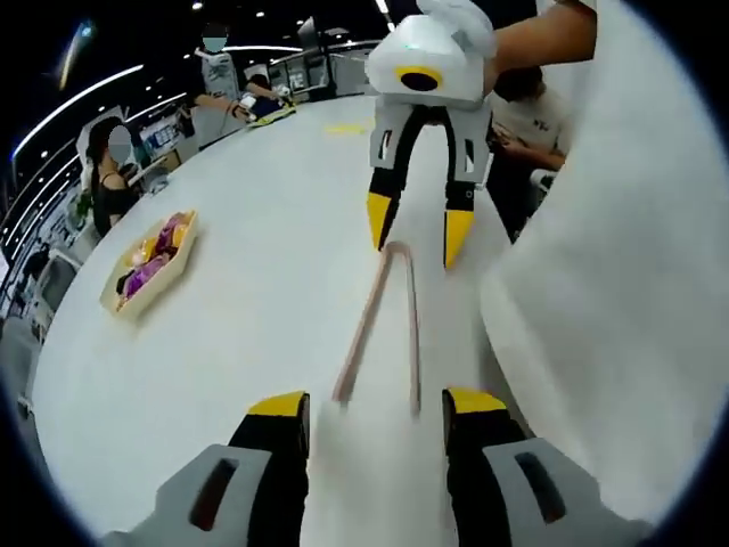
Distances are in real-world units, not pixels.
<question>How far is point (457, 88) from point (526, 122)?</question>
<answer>roughly 103.5 cm</answer>
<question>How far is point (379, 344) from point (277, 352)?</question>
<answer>roughly 7.5 cm</answer>
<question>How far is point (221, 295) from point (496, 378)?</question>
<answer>roughly 24.3 cm</answer>
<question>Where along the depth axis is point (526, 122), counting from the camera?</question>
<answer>Around 71.6 cm.</answer>
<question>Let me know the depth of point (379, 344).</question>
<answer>Roughly 16.0 cm.</answer>
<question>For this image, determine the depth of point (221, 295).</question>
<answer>The depth is 20.3 cm.</answer>
